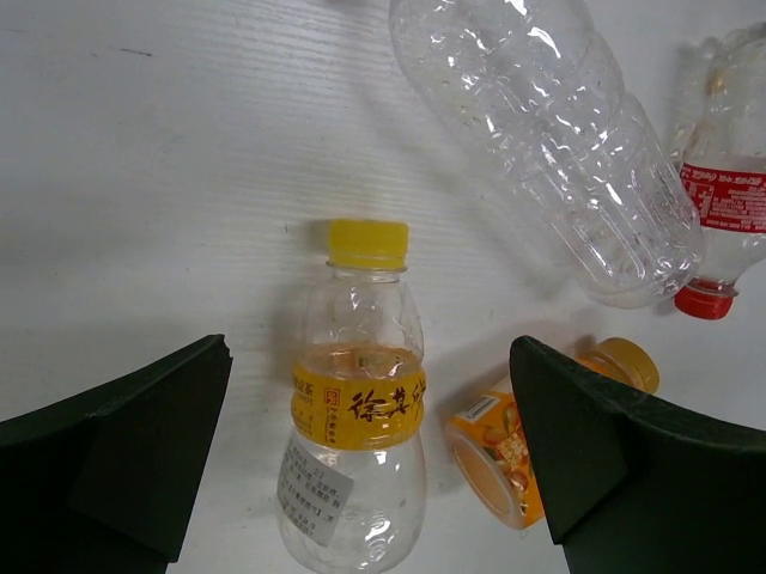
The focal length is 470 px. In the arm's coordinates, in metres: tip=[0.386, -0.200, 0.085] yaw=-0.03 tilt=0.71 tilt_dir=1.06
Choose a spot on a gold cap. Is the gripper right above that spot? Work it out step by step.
Gold cap: at (363, 244)
Spot straight below the gripper: (321, 297)
Error right in the picture ~ 0.012 m
Error up in the picture ~ 0.025 m
Picture right, in the arm's axes = (cos(yaw), sin(yaw)) = (cos(-0.03), sin(-0.03)) = (1.000, -0.030)
Picture up, in the arm's axes = (-sin(yaw), cos(yaw)) = (0.030, 1.000)
Move = error right * picture right + error up * picture up = 0.012 * (1.000, -0.030) + 0.025 * (0.030, 1.000) = (0.013, 0.025) m
New position = tip + move = (0.386, -0.200) + (0.013, 0.025) = (0.399, -0.175) m
Length of the move = sqrt(0.013**2 + 0.025**2) = 0.028 m
Lined up (within 0.02 m)? 0.028 >= 0.02, so no
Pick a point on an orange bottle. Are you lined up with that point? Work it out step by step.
Orange bottle: at (485, 435)
Spot straight below the gripper: (321, 297)
Error right in the picture ~ 0.071 m
Error up in the picture ~ -0.071 m
Picture right, in the arm's axes = (cos(yaw), sin(yaw)) = (cos(-0.03), sin(-0.03)) = (1.000, -0.030)
Picture up, in the arm's axes = (-sin(yaw), cos(yaw)) = (0.030, 1.000)
Move = error right * picture right + error up * picture up = 0.071 * (1.000, -0.030) + (-0.071) * (0.030, 1.000) = (0.069, -0.073) m
New position = tip + move = (0.386, -0.200) + (0.069, -0.073) = (0.455, -0.273) m
Length of the move = sqrt(0.069**2 + (-0.073)**2) = 0.100 m
Lined up (within 0.02 m)? 0.100 >= 0.02, so no
